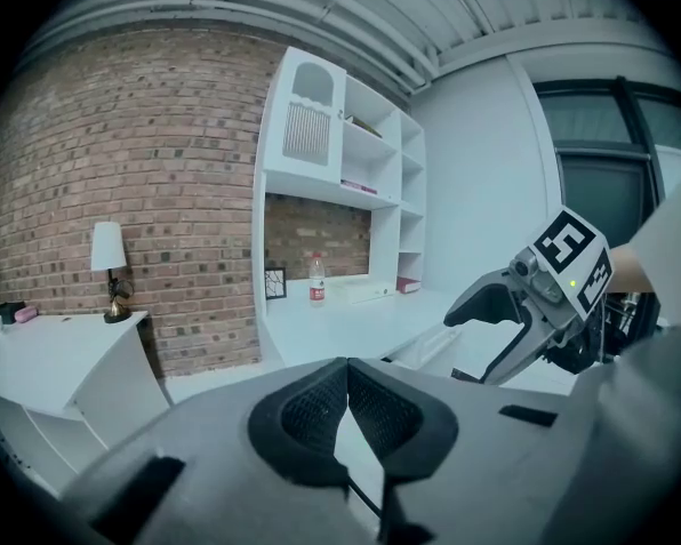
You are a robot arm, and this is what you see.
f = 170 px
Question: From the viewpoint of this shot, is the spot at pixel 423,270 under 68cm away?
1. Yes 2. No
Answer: 2. No

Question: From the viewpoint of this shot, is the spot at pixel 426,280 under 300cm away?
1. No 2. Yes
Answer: 2. Yes

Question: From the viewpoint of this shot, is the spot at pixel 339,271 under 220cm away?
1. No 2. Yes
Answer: 2. Yes

